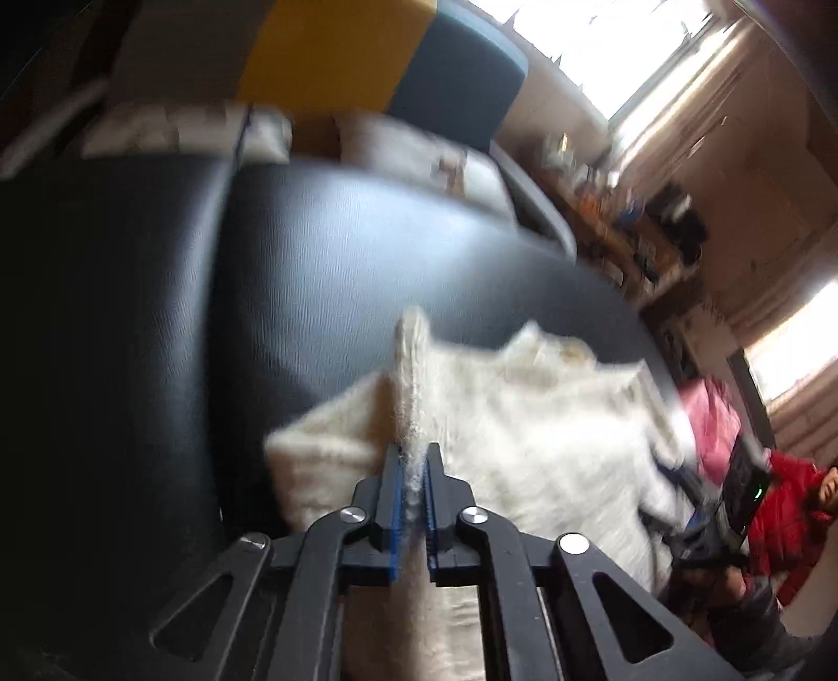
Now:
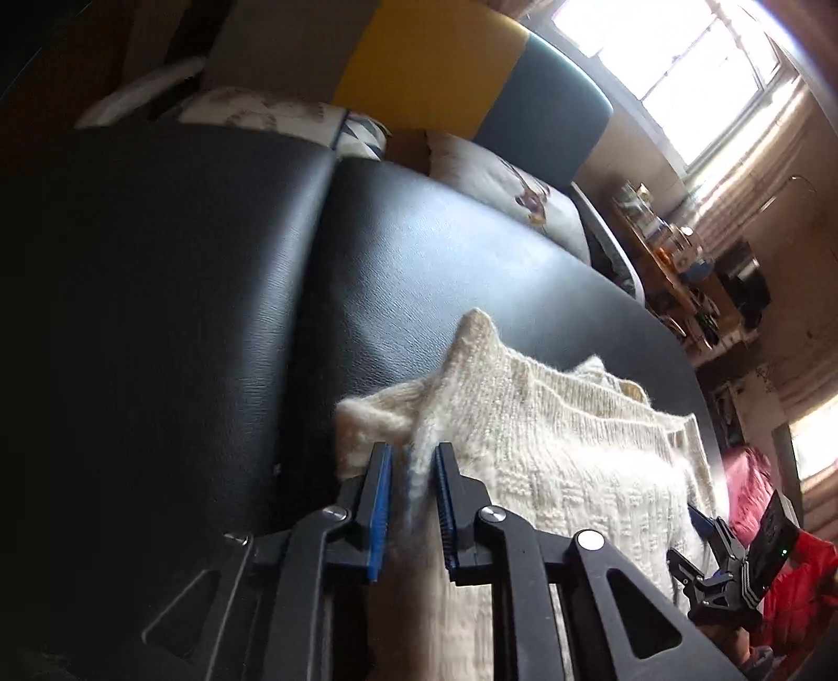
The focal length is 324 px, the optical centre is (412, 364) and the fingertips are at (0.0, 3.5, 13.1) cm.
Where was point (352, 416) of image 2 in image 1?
[284, 452]
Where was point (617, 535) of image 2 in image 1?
[584, 512]
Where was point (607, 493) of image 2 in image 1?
[565, 472]
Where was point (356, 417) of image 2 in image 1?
[290, 453]
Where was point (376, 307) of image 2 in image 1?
[289, 323]
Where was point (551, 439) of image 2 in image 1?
[501, 428]
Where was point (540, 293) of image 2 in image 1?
[464, 268]
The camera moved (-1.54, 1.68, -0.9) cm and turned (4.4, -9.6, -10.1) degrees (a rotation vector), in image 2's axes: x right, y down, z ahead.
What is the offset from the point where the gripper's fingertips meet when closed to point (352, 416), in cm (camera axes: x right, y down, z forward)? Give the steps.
Match in image 1: (284, 452)
Lens distortion: too large to triangulate
Depth ≈ 13.9 cm
Right of the camera = (x − centre x) × depth ÷ focal length = (352 − 412) × 13.9 ÷ 324 = -2.6 cm
Down from the camera = (y − centre y) × depth ÷ focal length = (416 − 364) × 13.9 ÷ 324 = 2.2 cm
From the fingertips = (right, down, depth) − fingertips = (-2.6, 2.2, 13.9) − (0.0, 3.5, 13.1) = (-2.6, -1.3, 0.8) cm
Between the fingers? maybe
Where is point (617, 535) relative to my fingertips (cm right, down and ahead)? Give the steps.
Match in image 1: (584, 512)
Lens distortion: too large to triangulate
Depth ≈ 14.7 cm
Right of the camera ≈ 12.5 cm
Down from the camera ≈ 10.4 cm
From the fingertips = (right, down, depth) − fingertips = (12.5, 10.4, 14.7) − (0.0, 3.5, 13.1) = (12.5, 6.9, 1.6) cm
Between the fingers? no
